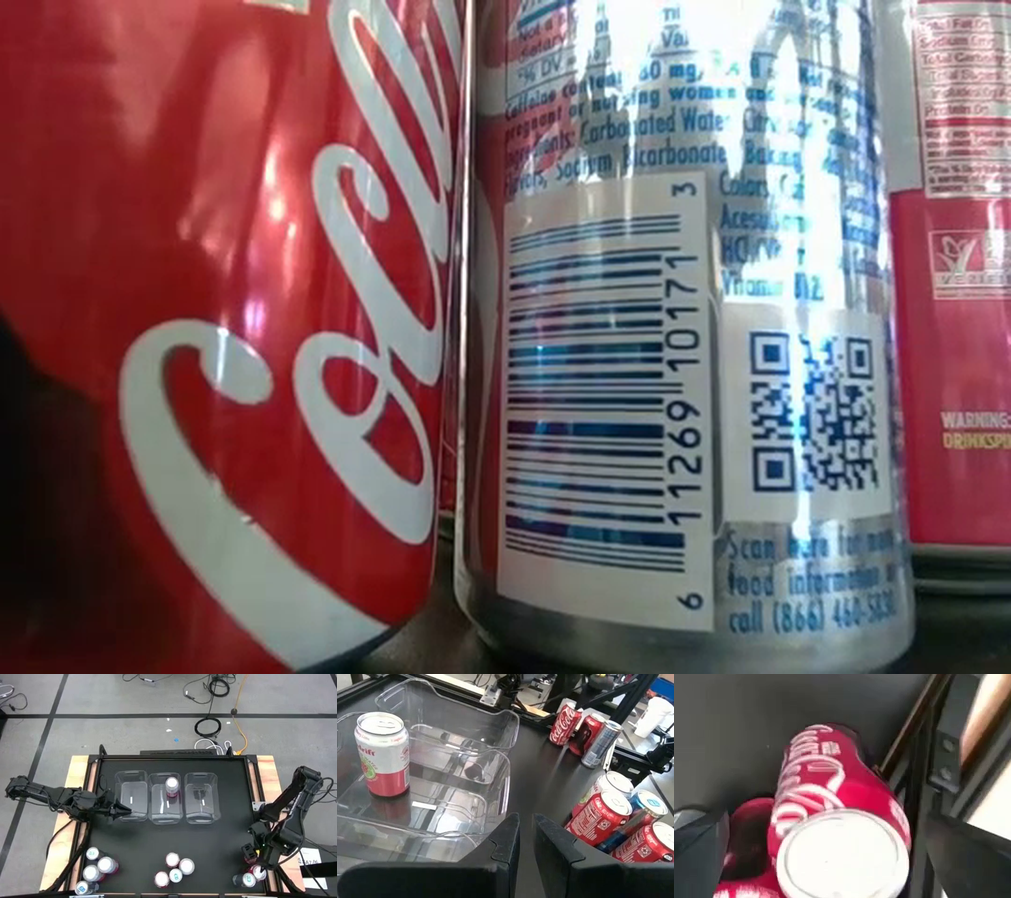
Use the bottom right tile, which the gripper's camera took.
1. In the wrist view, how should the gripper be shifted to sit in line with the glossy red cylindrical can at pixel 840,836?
Right: 7 mm, then down: 16 mm.
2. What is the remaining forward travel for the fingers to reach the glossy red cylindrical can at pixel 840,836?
Approximately 15 mm.
